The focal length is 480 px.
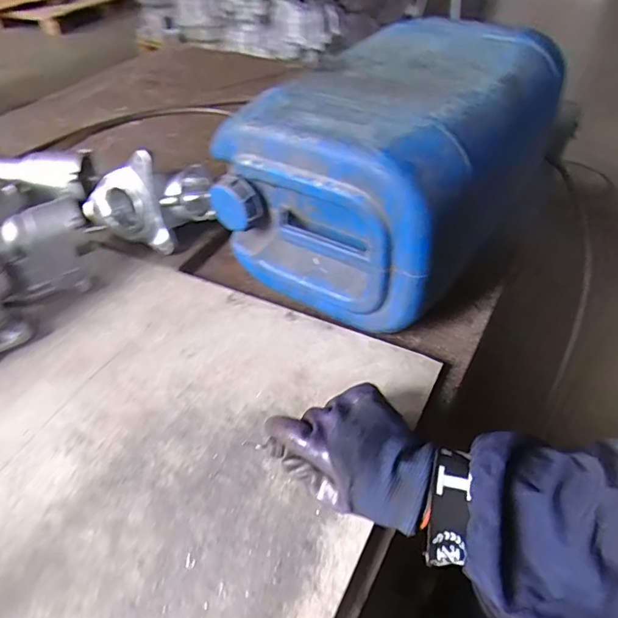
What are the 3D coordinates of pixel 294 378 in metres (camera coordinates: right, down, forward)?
(-0.016, 0.076, 0.530)

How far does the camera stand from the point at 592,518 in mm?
342

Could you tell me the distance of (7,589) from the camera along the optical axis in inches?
15.10

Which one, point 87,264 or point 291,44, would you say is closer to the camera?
point 87,264

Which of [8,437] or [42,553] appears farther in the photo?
[8,437]

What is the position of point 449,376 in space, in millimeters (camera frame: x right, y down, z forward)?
(156, 75, 537)

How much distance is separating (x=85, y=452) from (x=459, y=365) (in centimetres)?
40.3

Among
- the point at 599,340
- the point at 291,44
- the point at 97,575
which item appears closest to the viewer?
the point at 97,575

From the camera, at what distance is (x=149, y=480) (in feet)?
1.462

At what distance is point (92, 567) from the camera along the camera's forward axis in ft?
1.288

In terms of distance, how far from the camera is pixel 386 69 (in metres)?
0.572

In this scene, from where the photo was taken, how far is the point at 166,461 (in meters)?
0.457

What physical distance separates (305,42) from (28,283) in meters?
1.715

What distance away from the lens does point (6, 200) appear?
65.8cm

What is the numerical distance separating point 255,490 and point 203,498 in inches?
1.82

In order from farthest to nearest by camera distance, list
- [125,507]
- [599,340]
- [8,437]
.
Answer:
[599,340]
[8,437]
[125,507]

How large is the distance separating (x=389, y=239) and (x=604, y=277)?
3.587 feet

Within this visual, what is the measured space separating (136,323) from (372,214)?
1.073ft

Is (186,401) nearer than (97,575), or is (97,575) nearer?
(97,575)

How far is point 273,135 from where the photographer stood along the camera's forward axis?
1.575 feet

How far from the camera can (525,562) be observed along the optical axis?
36.8cm

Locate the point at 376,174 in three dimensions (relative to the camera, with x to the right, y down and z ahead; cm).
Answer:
(6.0, -12.1, 43.4)

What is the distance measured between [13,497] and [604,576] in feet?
1.607
